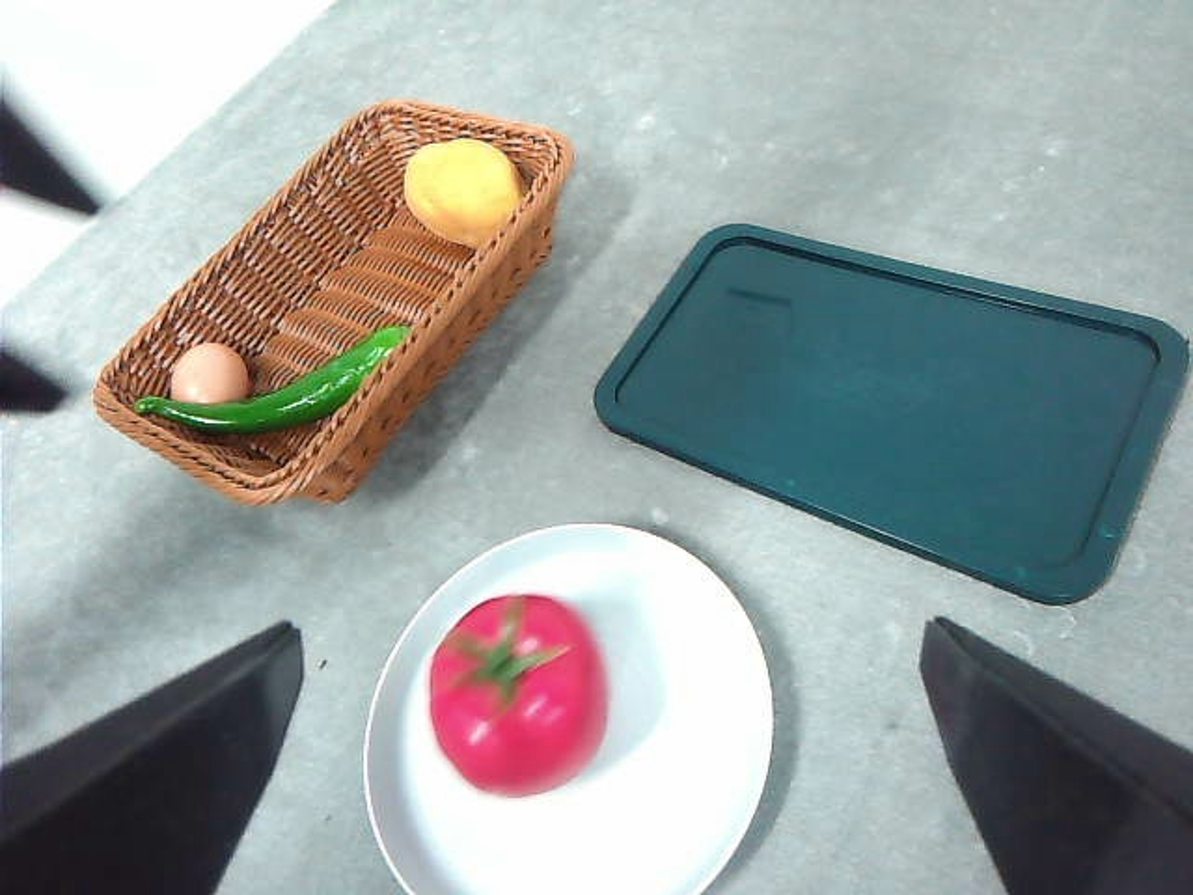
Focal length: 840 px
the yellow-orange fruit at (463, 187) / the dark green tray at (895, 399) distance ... 11.1 inches
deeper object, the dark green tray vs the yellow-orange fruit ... the yellow-orange fruit
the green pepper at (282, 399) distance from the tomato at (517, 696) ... 10.0 inches
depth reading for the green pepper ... 19.4 inches
